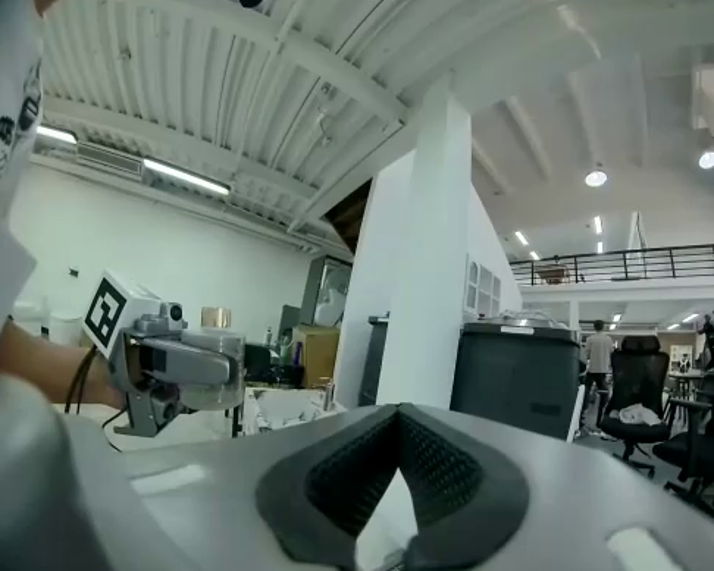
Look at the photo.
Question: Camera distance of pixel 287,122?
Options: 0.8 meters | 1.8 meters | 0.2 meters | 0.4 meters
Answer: 1.8 meters

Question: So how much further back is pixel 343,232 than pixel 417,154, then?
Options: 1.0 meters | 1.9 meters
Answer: 1.9 meters

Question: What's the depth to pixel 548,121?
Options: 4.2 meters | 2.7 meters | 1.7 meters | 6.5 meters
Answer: 2.7 meters

